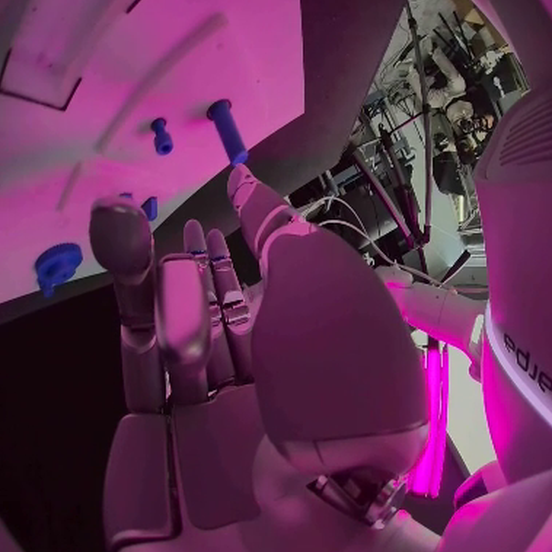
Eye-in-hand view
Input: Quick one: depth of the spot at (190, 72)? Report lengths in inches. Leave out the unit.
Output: 3.6
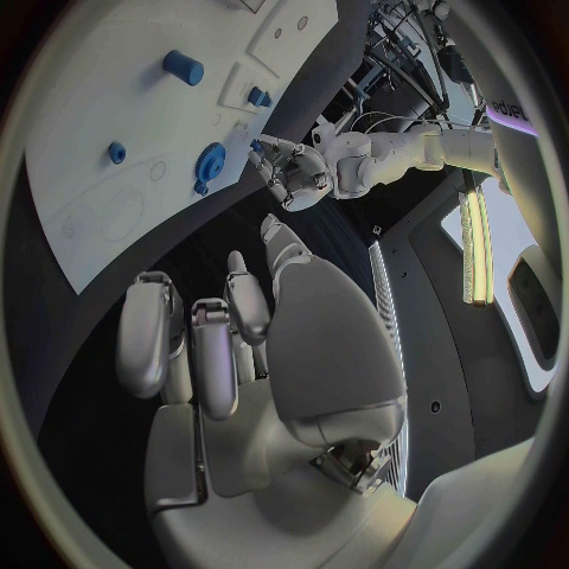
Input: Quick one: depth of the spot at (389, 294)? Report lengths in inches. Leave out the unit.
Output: 79.6
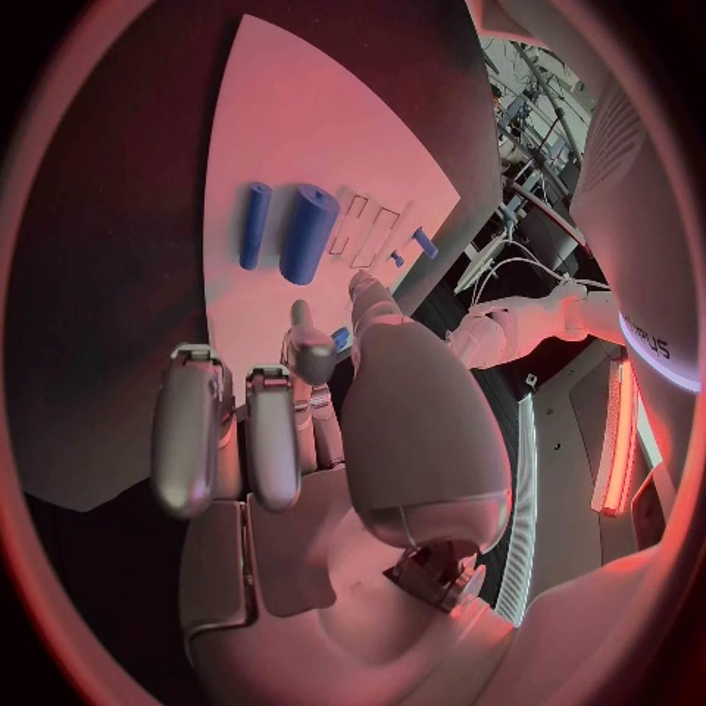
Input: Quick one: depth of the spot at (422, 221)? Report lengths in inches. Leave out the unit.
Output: 10.9
